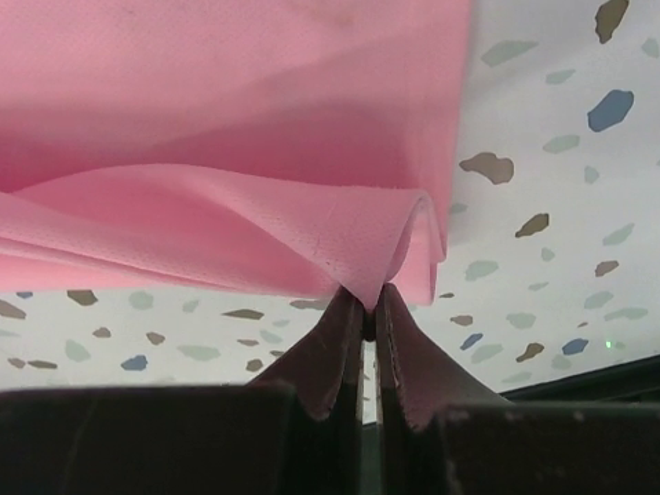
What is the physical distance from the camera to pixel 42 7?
0.144 meters

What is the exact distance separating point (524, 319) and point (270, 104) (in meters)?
0.158

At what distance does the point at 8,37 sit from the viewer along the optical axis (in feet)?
0.494

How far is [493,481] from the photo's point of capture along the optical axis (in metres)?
0.030

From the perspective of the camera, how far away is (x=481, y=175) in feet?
0.598

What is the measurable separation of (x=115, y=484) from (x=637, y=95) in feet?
0.565

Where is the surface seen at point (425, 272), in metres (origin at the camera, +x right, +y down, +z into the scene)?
(0.037, 0.010, 0.209)

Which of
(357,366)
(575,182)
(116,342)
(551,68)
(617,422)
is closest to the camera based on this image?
(617,422)

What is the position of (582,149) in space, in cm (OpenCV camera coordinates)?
(8.3, -3.2, 17.2)

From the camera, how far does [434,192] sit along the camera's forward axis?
18.6 centimetres

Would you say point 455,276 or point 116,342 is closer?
point 455,276

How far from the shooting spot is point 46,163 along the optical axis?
18.2 cm

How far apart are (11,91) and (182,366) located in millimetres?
167

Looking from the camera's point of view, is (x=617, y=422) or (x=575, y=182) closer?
(x=617, y=422)

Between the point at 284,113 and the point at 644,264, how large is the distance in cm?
16.0

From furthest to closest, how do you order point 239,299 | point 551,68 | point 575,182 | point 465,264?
point 239,299 > point 465,264 > point 575,182 > point 551,68

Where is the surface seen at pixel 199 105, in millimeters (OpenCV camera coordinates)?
(-39, -42, 164)

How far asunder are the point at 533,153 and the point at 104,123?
137mm

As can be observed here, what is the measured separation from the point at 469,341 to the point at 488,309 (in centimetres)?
2.8

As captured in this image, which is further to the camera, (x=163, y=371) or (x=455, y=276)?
(x=163, y=371)

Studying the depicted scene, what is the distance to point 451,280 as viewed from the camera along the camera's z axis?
227 millimetres

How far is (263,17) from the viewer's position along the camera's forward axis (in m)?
0.142

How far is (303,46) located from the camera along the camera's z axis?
148mm
